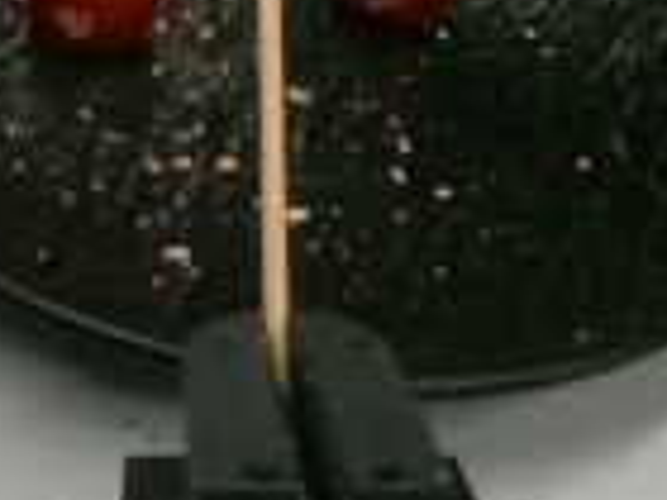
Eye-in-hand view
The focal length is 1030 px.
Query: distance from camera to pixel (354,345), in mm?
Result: Pixel (354,345) sits about 100 mm away.
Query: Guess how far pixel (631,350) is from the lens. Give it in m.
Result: About 0.173 m.
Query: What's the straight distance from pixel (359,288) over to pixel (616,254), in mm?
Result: Close to 50 mm.
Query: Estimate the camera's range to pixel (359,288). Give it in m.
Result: About 0.186 m.
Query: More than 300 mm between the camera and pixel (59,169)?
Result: no
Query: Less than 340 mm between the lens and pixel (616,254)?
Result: yes
